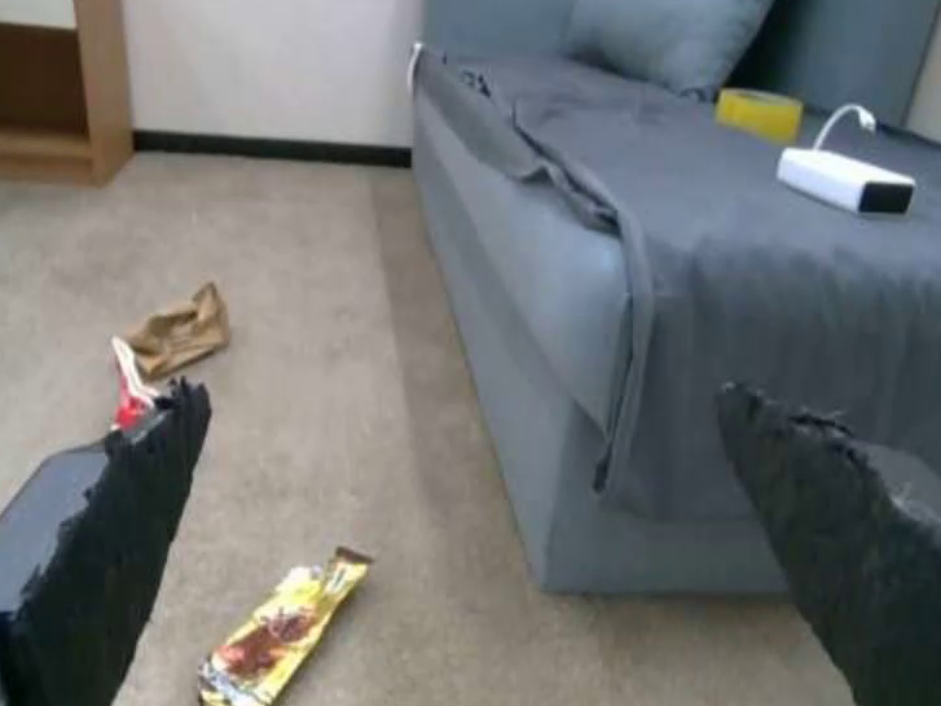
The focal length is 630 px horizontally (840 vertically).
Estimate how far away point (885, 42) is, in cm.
103.7
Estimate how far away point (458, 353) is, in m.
1.082
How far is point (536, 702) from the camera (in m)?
0.583
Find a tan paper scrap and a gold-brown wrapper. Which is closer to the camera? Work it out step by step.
Tan paper scrap: pixel (176, 334), depth ~ 95.5 cm
Gold-brown wrapper: pixel (276, 645), depth ~ 58.8 cm
Compare the depths: 58.8 < 95.5
Closer: gold-brown wrapper
